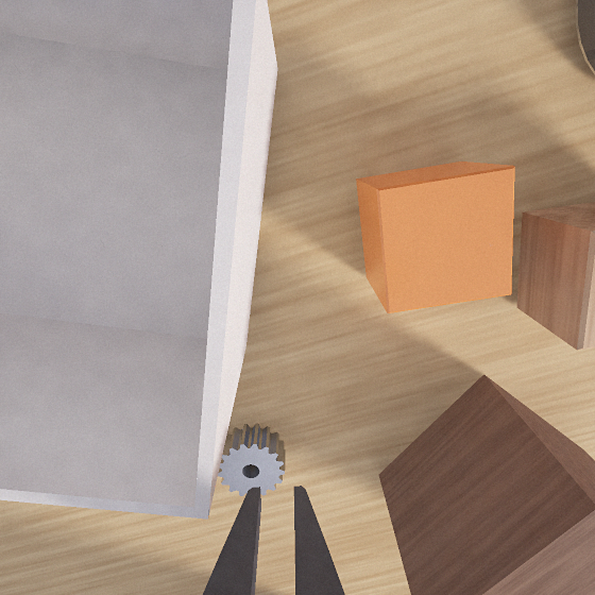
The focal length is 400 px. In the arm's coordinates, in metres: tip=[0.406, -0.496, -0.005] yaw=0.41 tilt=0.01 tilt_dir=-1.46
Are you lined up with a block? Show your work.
Block: pixel (493, 503)
Spot straight below the gripper: (282, 366)
Gap right in the picture: about 0.059 m
Gap up in the picture: about -0.021 m
Picture right, in the arm's axes = (cos(yaw), sin(yaw)) = (cos(0.41), sin(0.41)) = (0.917, 0.399)
Picture up, in the arm's axes = (-sin(yaw), cos(yaw)) = (-0.399, 0.917)
Move = gap right * picture right + gap up * picture up = 0.059 * (0.917, 0.399) + (-0.021) * (-0.399, 0.917) = (0.062, 0.004) m
New position = tip + move = (0.406, -0.496) + (0.062, 0.004) = (0.468, -0.492) m
Length of the move = sqrt(0.062^2 + 0.004^2) = 0.062 m
Lined up (within 0.02 m)? 0.062 >= 0.02, so no
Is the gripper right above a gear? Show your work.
Gear: pixel (256, 453)
Spot straight below the gripper: (282, 366)
Gap right in the picture: about -0.009 m
Gap up in the picture: about -0.029 m
Picture right, in the arm's axes = (cos(yaw), sin(yaw)) = (cos(0.41), sin(0.41)) = (0.917, 0.399)
Picture up, in the arm's axes = (-sin(yaw), cos(yaw)) = (-0.399, 0.917)
Move = gap right * picture right + gap up * picture up = -0.009 * (0.917, 0.399) + (-0.029) * (-0.399, 0.917) = (0.003, -0.030) m
New position = tip + move = (0.406, -0.496) + (0.003, -0.030) = (0.409, -0.526) m
Length of the move = sqrt(0.003^2 + (-0.030)^2) = 0.030 m
Lined up (within 0.02 m)? 0.030 >= 0.02, so no
